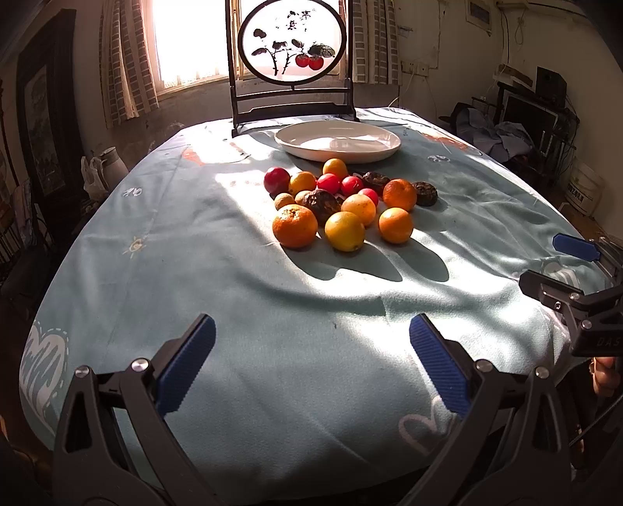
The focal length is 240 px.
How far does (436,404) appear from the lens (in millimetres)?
112

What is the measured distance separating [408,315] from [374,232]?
110 mm

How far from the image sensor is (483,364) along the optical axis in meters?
0.061

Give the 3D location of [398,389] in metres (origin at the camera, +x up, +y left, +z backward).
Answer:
(-0.090, -0.055, -0.125)

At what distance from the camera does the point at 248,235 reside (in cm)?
26.3

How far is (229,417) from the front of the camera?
0.115 metres

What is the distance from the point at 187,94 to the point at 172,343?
4.492 ft

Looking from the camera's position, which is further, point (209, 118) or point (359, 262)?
point (209, 118)

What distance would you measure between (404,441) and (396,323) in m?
0.094

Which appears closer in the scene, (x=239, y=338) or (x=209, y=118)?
(x=239, y=338)

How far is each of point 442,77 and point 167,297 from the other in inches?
67.77

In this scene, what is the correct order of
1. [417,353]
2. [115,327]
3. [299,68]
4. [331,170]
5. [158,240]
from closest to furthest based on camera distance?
[417,353] < [115,327] < [158,240] < [331,170] < [299,68]

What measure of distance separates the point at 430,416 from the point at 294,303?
0.136m

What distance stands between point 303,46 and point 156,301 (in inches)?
27.10

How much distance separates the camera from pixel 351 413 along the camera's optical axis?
0.378 ft

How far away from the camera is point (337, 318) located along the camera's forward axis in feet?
0.598

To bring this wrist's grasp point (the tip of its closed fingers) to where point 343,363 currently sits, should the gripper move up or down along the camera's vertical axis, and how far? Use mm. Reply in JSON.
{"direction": "down", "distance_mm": 44}

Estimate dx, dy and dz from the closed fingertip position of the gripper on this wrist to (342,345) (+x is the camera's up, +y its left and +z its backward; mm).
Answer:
(-36, -22, -30)

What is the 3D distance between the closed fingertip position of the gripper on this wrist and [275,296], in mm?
76

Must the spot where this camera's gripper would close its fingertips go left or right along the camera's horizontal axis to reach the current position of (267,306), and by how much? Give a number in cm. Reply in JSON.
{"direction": "left", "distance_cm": 3.7}

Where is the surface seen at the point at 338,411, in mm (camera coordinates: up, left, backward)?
(-98, -16, -118)

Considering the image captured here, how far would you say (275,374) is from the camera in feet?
0.468

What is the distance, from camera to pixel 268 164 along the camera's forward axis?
1.351ft

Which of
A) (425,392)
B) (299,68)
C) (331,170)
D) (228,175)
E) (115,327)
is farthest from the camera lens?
(299,68)

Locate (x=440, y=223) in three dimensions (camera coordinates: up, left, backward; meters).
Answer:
(0.030, -0.164, -0.273)

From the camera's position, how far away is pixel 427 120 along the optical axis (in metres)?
1.246
